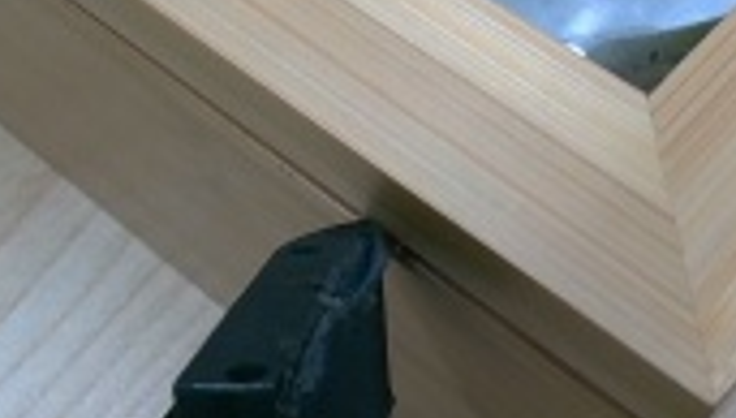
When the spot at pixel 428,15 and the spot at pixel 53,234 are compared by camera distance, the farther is the spot at pixel 53,234.
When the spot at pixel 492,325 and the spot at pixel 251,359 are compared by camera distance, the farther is the spot at pixel 492,325.
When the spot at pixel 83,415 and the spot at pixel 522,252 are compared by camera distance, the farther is the spot at pixel 83,415.
